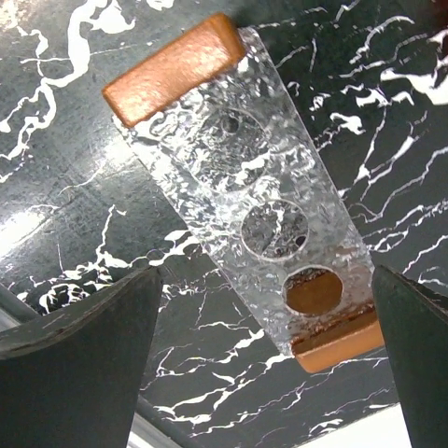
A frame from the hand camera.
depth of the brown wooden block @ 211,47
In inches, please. 5.5 in
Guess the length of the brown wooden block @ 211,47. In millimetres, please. 60 mm
